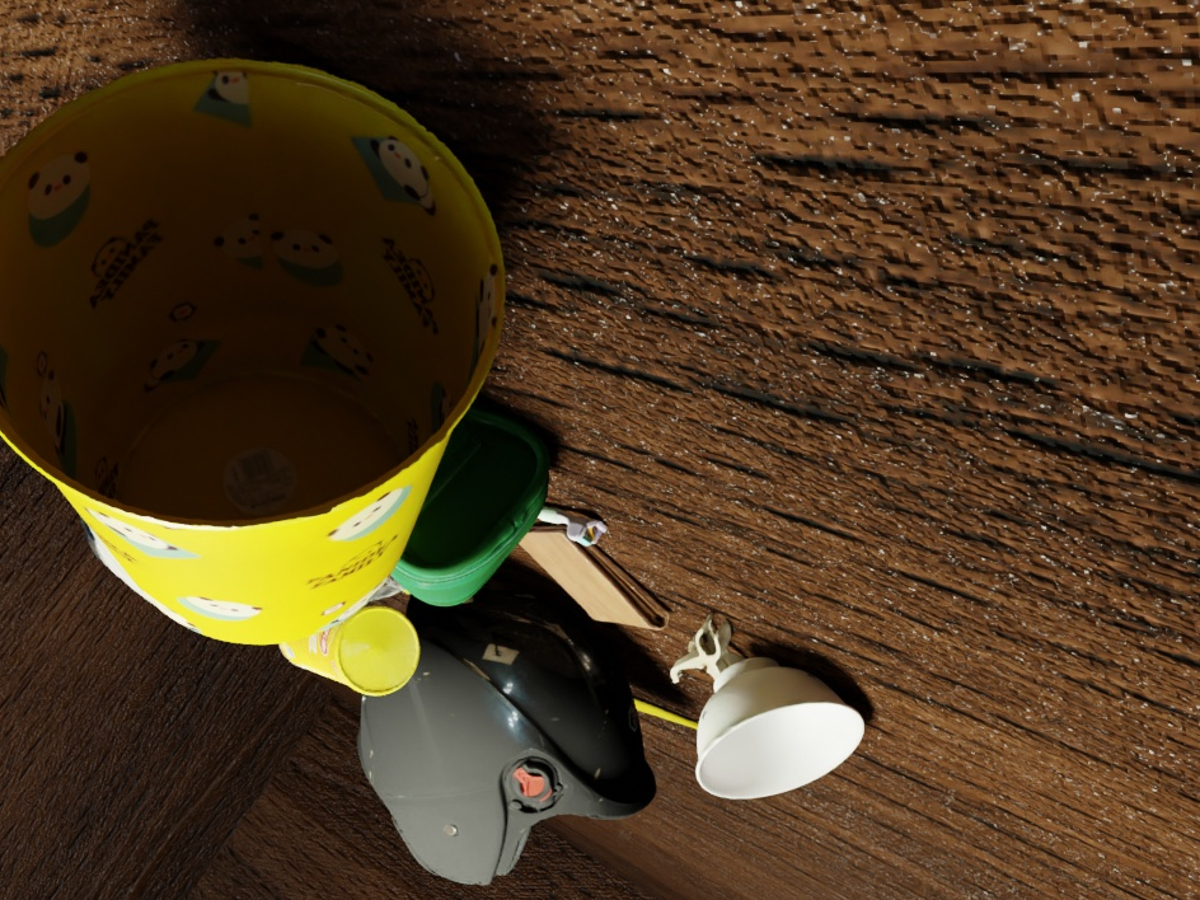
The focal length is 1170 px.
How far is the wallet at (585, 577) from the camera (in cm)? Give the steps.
Edges: (538, 525), (657, 629)
True size parallel to the image plane ≈ 12.4 cm
Apparent size = sqrt((657 - 538)^2 + (629 - 525)^2) = 158 px
Depth = focal length * true size / apparent size = 1170 * 12.4 / 158 = 91.8 cm
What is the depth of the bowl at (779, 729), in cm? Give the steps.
Edges: (697, 729), (865, 729)
True size parallel to the image plane ≈ 11.8 cm
Apparent size = 865 - 697 = 168 px
Depth = focal length * true size / apparent size = 1170 * 11.8 / 168 = 82.2 cm
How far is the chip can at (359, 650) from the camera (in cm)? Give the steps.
Edges: (279, 648), (421, 648)
True size parallel to the image plane ≈ 12.5 cm
Apparent size = 421 - 279 = 142 px
Depth = focal length * true size / apparent size = 1170 * 12.5 / 142 = 103.0 cm
